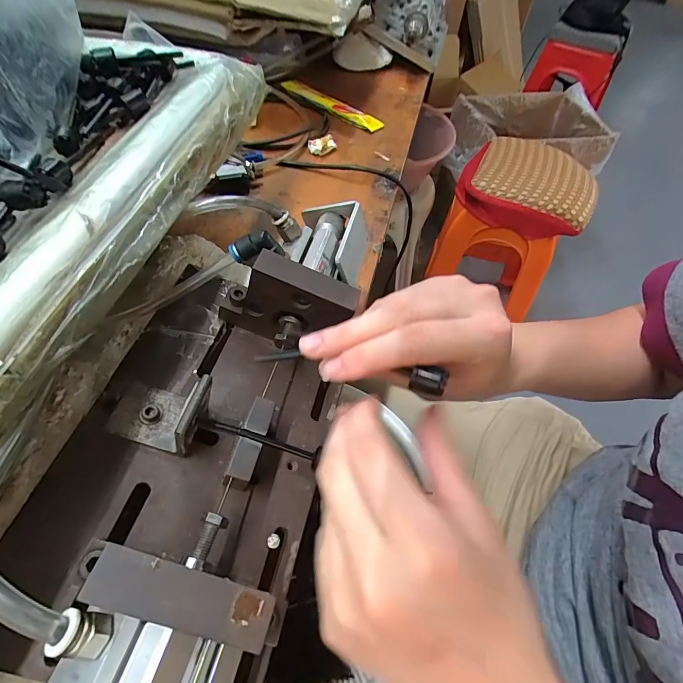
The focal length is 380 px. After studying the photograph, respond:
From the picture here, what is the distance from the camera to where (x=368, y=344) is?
0.179m

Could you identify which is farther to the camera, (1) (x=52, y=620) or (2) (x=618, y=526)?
(2) (x=618, y=526)

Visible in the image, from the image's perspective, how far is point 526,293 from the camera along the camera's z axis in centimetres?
110.0

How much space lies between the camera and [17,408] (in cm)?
16.2

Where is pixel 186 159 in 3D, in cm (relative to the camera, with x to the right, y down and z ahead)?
(-10.3, -12.0, 25.1)

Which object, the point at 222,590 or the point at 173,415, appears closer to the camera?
the point at 222,590

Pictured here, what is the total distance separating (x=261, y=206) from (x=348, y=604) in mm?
236

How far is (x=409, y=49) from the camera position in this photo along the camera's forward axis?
747mm

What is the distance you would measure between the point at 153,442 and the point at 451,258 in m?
1.074

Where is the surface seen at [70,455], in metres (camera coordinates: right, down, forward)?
(-0.159, 0.067, 0.222)

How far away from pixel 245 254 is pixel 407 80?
67.8 cm

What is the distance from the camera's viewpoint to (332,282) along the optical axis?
25.2 cm

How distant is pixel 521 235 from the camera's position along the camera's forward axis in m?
0.949

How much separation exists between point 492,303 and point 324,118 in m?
0.549

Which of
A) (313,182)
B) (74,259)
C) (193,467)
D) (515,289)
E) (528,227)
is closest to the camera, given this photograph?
(74,259)

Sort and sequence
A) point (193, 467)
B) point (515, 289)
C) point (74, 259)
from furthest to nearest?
point (515, 289)
point (193, 467)
point (74, 259)

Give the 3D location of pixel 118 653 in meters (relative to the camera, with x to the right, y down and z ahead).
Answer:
(-0.084, 0.118, 0.144)

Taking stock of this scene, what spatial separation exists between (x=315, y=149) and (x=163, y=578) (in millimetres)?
525

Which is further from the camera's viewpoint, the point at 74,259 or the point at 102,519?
the point at 102,519

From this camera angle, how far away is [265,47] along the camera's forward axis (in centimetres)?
62.3

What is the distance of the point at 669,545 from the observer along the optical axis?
0.610 feet

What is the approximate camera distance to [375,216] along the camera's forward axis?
455 millimetres

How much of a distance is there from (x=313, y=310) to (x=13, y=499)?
0.200m
